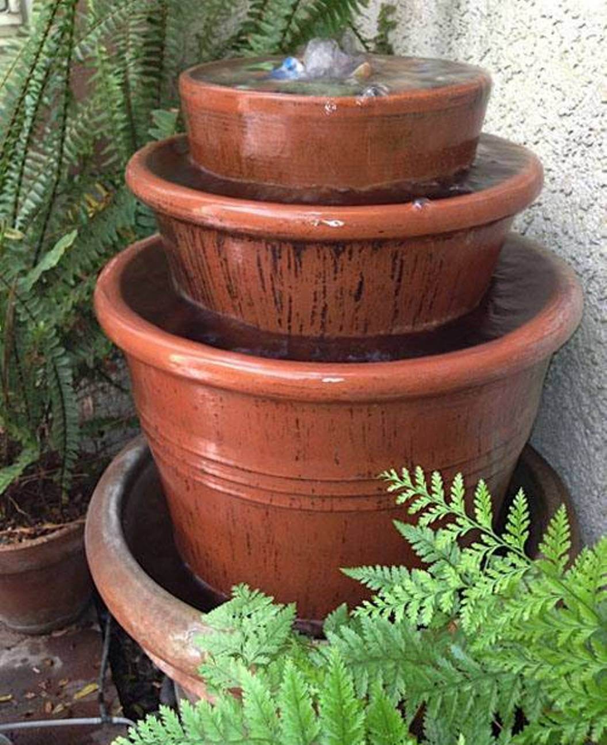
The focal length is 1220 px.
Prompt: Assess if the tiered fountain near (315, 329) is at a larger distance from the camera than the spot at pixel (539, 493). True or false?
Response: False

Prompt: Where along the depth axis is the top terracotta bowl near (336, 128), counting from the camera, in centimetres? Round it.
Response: It's about 114 centimetres away.

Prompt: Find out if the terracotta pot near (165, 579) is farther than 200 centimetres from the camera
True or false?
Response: False

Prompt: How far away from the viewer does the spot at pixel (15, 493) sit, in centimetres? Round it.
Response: Roughly 169 centimetres from the viewpoint.

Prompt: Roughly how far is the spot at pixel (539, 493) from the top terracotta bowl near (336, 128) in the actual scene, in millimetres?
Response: Looks like 513 millimetres.

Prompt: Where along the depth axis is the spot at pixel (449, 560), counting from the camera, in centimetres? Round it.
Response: 104 centimetres or so.

